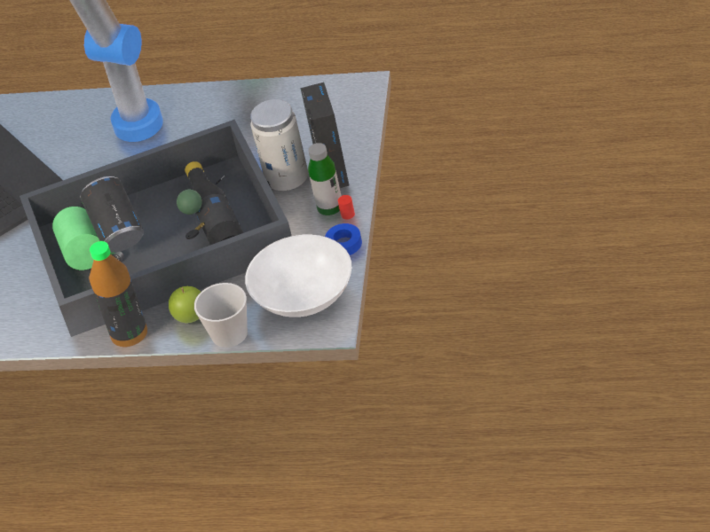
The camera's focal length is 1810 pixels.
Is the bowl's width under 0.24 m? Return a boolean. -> True
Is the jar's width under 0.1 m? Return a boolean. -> True
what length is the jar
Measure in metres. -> 0.16 m.
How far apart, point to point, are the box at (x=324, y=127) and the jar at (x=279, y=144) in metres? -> 0.09 m.
